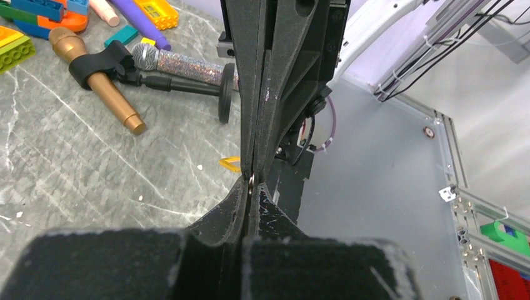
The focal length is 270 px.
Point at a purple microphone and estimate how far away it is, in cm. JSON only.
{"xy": [131, 12], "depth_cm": 56.0}
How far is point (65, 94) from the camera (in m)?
0.45
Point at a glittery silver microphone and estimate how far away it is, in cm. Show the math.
Location: (162, 60)
Edge pixels: (174, 74), (179, 53)
Size in the image = sqrt((179 - 174)^2 + (74 - 53)^2) = 22 px
Real size ≈ 4.1 cm
Distance = focal length * real size / size in the image = 270 * 4.1 / 22 = 50.3 cm
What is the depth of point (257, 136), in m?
0.13
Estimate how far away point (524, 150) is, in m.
1.01
